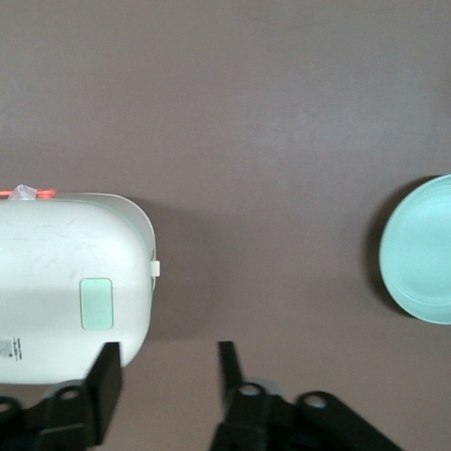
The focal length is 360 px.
<question>How long is it, the pale green button at [95, 290]?</question>
<answer>Roughly 1.7 inches at its longest.</answer>
